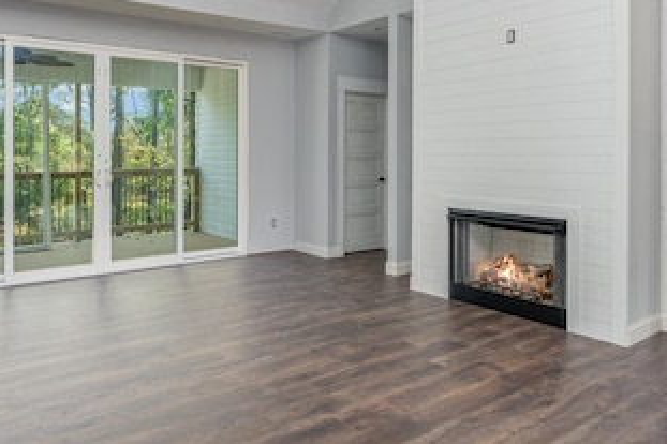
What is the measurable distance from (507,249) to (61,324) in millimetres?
3507

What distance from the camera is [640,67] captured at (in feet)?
13.1

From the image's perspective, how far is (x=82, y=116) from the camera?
18.4ft

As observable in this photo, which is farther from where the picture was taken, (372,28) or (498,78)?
(372,28)

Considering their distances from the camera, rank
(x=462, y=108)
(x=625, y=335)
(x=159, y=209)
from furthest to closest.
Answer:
1. (x=159, y=209)
2. (x=462, y=108)
3. (x=625, y=335)

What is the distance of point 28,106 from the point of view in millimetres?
5266

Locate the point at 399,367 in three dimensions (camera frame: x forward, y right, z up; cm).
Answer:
(353, 37, -84)

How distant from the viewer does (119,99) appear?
588 centimetres

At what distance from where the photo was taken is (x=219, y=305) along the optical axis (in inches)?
187

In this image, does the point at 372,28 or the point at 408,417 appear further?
the point at 372,28

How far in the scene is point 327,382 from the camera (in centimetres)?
327

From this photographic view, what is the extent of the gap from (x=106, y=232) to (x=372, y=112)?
3587mm

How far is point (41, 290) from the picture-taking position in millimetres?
5110

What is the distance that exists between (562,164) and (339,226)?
3.31 meters

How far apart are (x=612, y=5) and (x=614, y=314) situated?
6.73 ft

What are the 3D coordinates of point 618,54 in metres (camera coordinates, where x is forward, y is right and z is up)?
(3.85, 1.86, 1.12)

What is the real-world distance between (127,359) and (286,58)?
15.4ft

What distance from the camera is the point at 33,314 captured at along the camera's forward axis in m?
4.39

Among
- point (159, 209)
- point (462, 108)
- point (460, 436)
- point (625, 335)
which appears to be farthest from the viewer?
point (159, 209)

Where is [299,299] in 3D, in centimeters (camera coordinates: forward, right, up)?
(503, -32, -64)

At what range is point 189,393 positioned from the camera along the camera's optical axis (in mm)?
3068

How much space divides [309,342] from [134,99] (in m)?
3.57

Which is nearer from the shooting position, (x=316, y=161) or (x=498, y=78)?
(x=498, y=78)
